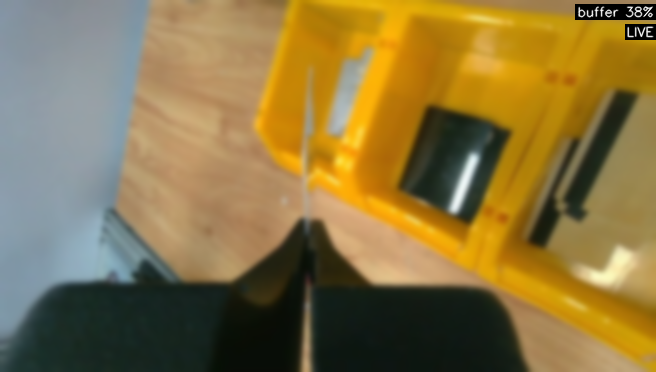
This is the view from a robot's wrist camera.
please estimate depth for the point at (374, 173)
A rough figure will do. 30 cm
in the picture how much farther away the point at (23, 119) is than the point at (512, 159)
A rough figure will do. 40 cm
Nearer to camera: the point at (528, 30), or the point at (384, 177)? the point at (528, 30)
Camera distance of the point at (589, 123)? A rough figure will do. 24 cm
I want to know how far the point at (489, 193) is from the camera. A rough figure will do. 21 cm
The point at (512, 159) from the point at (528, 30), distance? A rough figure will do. 8 cm
